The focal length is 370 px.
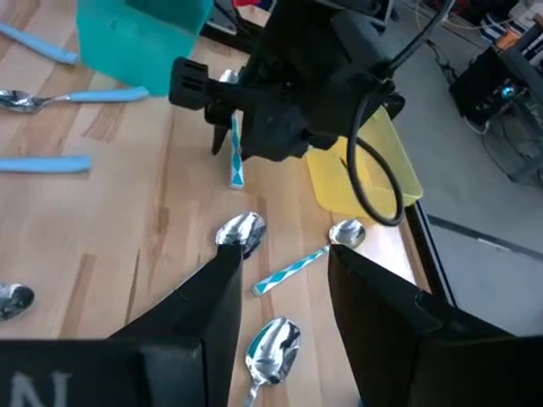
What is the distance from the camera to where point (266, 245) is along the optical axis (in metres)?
0.395

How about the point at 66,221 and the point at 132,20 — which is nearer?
the point at 66,221

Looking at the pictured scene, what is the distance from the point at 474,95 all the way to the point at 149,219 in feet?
11.796

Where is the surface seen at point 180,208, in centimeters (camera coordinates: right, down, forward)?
(-9.2, 0.5, 37.1)

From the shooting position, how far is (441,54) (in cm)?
392.3

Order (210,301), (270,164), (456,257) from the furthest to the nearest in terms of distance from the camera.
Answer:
(456,257)
(270,164)
(210,301)

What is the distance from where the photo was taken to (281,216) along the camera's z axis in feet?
1.407

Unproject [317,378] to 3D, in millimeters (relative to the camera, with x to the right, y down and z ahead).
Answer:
(41, 157, 333)

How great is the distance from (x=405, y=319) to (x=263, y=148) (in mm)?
267

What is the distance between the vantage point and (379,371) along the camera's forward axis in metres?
0.078

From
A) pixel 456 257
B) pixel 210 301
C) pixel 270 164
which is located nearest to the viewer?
pixel 210 301

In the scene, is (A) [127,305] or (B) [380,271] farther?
(A) [127,305]

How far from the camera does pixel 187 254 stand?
0.345m

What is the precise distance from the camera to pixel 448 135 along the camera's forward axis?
2.909 meters

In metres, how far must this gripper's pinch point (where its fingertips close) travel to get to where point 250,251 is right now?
0.262

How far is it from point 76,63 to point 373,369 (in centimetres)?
46.5

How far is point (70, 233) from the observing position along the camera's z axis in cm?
30.5

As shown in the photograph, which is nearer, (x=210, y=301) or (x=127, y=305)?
(x=210, y=301)

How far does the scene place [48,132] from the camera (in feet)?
1.147

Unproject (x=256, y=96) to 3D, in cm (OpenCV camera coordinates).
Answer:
(-1.4, -9.3, 31.9)

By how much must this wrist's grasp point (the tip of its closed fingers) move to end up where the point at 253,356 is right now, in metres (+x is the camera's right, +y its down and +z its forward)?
(-0.022, 0.110, 0.197)

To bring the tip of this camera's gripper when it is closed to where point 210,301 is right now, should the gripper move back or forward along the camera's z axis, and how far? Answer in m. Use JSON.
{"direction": "back", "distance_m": 0.039}

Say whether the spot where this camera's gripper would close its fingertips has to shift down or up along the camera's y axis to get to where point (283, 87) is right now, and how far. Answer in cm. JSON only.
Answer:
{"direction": "up", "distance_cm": 11.7}

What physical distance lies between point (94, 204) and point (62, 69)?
185mm

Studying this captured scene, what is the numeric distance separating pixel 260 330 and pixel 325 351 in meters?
0.072

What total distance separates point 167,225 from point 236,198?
0.091 meters

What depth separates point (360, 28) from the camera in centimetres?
24.8
